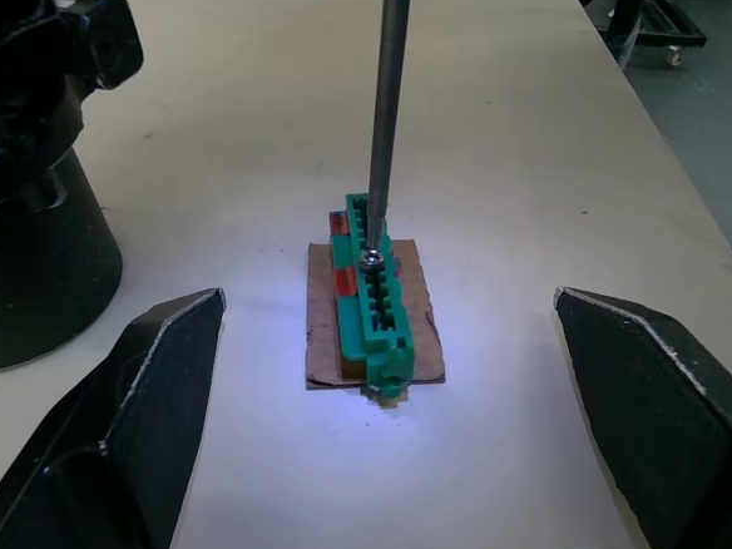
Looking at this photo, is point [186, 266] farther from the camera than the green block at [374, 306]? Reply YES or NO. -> YES
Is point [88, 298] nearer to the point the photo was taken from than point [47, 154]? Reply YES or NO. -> NO
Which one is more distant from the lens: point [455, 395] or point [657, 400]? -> That's point [455, 395].
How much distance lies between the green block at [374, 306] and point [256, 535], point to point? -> Estimated: 4.3 cm.
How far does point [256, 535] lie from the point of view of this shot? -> Roughly 7.7 cm from the viewpoint.
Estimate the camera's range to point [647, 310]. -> It's roughly 8.0 cm from the lens.
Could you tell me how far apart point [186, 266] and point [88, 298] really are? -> Around 2.3 cm.
